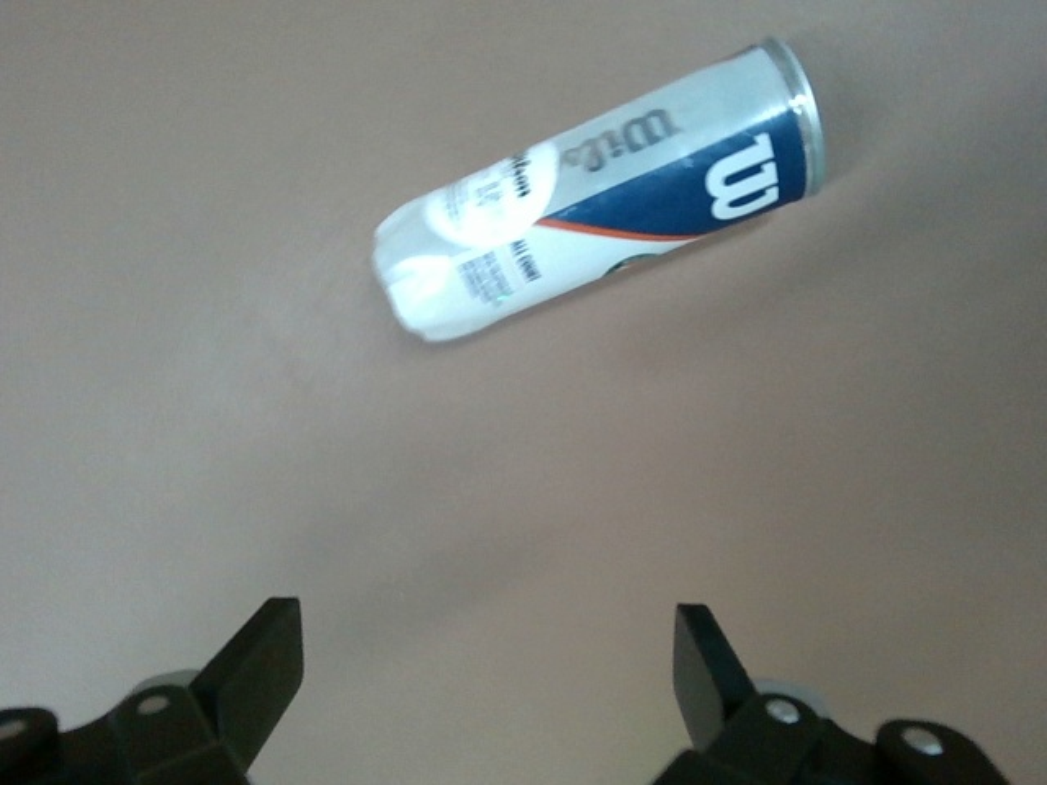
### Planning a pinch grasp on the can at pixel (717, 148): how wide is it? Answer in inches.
2.7 inches

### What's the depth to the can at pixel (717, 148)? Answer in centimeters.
27.6 centimeters

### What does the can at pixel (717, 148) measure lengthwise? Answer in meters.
0.211 meters

